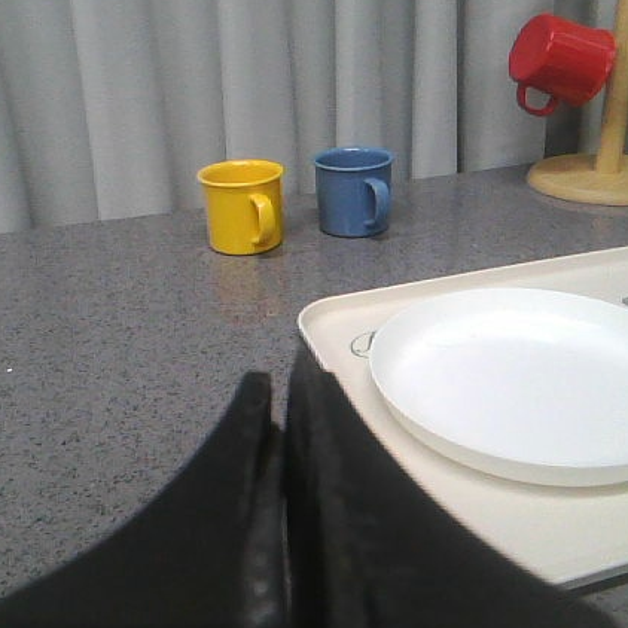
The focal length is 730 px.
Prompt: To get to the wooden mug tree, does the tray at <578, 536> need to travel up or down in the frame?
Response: up

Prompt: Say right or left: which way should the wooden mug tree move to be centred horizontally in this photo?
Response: left

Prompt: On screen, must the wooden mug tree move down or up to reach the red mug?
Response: up

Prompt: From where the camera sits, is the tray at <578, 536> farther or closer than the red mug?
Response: closer

